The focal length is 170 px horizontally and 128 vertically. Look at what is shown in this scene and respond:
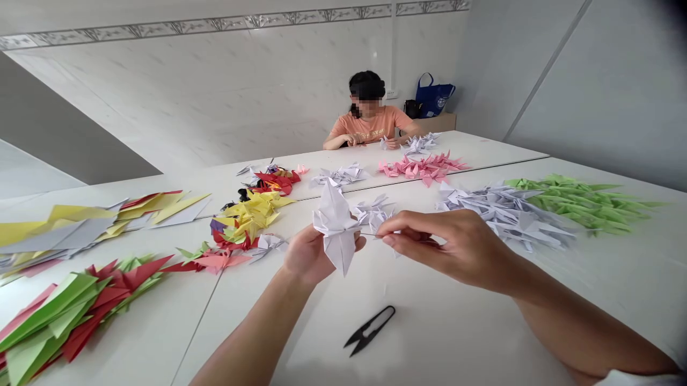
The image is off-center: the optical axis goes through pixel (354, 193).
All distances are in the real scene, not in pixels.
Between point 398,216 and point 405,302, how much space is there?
0.282 m

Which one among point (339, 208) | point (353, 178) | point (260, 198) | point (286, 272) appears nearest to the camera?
point (339, 208)

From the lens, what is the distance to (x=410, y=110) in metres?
1.852

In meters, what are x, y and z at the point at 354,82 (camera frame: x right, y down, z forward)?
(0.002, -0.763, 0.878)

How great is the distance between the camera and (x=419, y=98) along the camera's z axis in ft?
5.808

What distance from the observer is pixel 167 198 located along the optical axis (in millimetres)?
749

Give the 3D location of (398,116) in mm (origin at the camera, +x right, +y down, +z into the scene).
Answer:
(289, -666, 1110)

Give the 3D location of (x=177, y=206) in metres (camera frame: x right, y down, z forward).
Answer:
(-0.728, 0.069, 0.697)

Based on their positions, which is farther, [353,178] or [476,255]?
[353,178]

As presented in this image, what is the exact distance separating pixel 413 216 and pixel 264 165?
1.002 m

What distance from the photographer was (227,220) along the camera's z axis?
0.539 m

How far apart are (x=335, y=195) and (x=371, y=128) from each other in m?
1.140

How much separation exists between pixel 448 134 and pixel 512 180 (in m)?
0.560

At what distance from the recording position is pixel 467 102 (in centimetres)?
175.1

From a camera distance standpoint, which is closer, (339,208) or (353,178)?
(339,208)

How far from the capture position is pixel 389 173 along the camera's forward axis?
0.665m

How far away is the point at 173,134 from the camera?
1563 mm

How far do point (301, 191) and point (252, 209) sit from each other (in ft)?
0.602

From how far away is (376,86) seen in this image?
0.867 meters

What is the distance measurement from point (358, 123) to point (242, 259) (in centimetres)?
113.6

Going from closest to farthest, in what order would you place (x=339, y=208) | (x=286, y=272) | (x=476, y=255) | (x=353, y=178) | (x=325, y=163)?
(x=476, y=255), (x=339, y=208), (x=286, y=272), (x=353, y=178), (x=325, y=163)

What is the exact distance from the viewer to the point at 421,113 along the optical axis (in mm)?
1828
